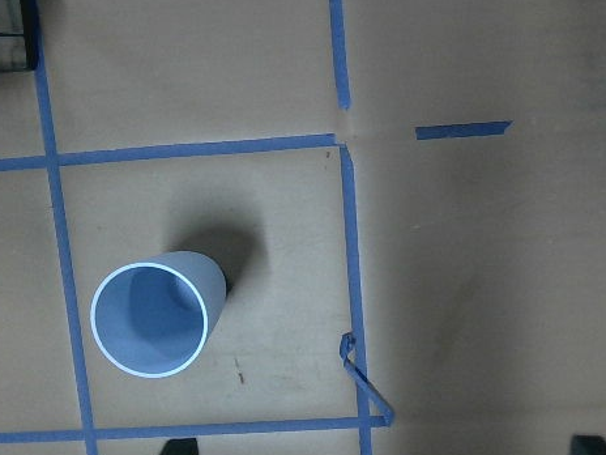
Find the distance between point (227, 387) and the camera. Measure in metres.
Roughly 0.521 metres.

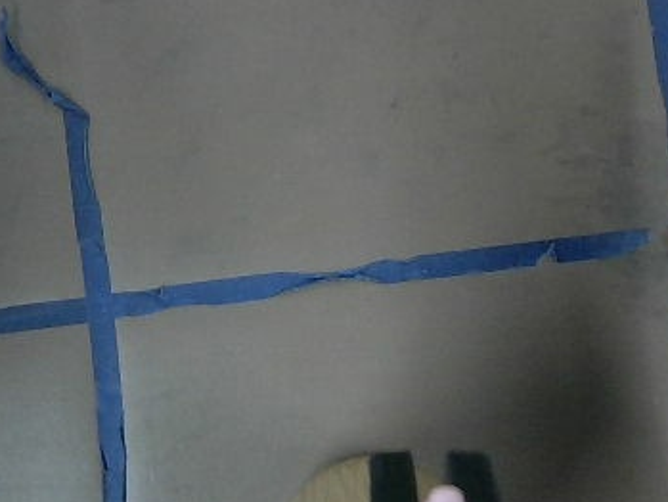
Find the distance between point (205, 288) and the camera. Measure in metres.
Roughly 0.351 metres.

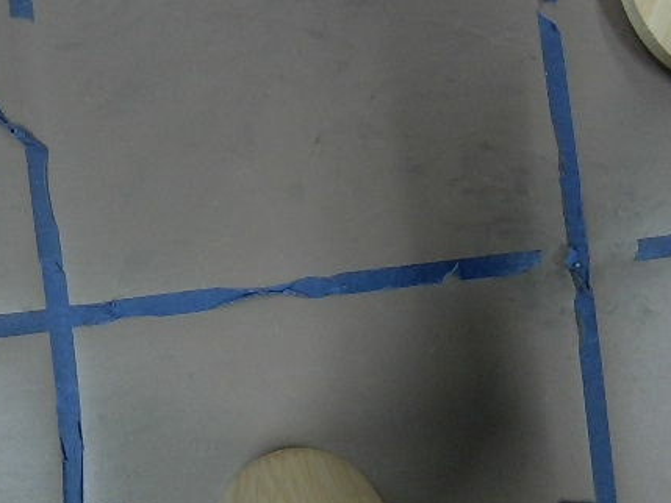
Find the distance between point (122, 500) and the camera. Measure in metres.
Roughly 0.315 metres.

